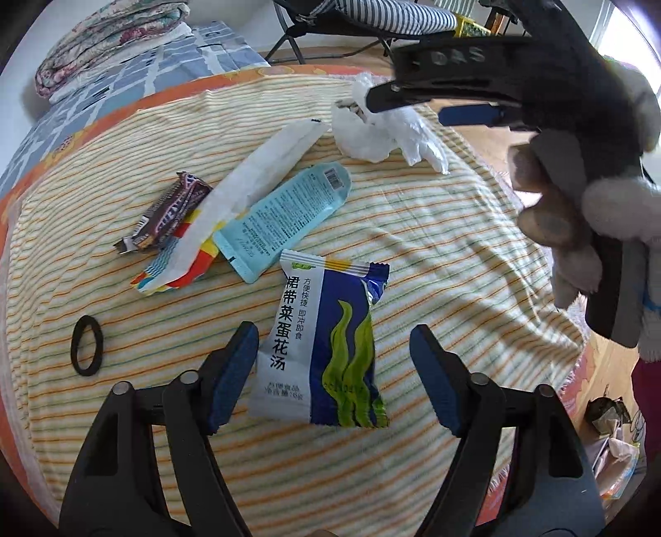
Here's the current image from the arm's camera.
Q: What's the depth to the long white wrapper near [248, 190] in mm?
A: about 160 millimetres
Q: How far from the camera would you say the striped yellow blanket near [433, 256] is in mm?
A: about 176 millimetres
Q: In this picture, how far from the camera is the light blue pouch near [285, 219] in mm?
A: about 156 millimetres
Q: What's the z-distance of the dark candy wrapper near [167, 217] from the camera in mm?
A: about 143 millimetres
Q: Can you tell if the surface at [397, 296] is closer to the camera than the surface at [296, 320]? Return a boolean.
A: false
